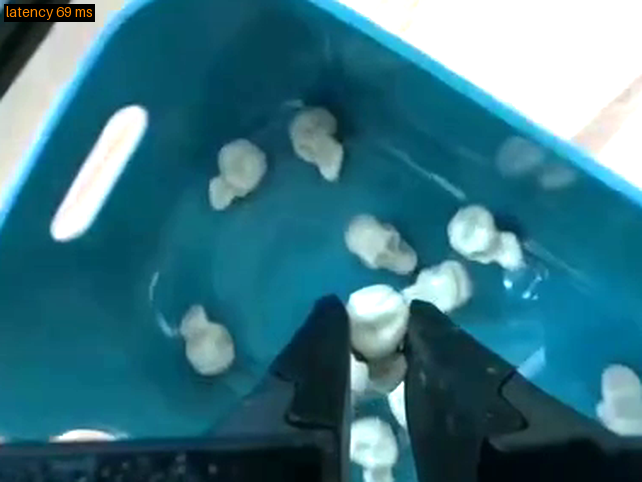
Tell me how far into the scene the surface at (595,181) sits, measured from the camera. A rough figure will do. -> 9 cm.
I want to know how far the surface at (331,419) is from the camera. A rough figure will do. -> It's roughly 6 cm from the lens.
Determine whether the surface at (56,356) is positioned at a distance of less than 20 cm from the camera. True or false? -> True.
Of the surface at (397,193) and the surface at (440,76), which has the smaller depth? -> It looks like the surface at (440,76) is nearer.
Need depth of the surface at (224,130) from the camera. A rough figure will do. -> Approximately 14 cm.
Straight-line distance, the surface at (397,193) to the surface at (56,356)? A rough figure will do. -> My estimate is 9 cm.
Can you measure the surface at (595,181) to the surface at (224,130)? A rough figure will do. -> About 9 cm.
